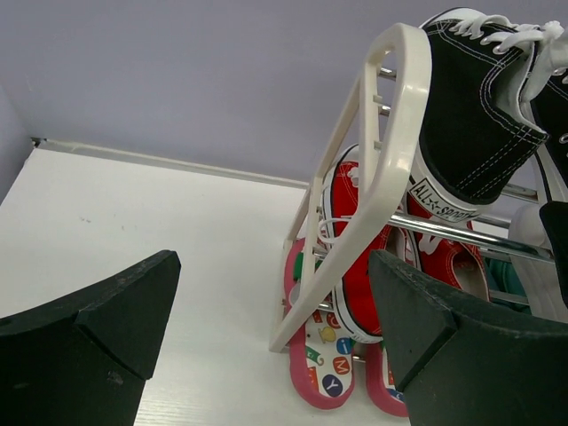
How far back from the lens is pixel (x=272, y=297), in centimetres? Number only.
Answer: 54.7
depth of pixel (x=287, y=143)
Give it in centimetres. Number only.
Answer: 61.9
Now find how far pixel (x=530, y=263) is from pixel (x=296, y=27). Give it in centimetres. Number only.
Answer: 41.8
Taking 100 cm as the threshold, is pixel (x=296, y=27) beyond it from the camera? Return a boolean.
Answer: false
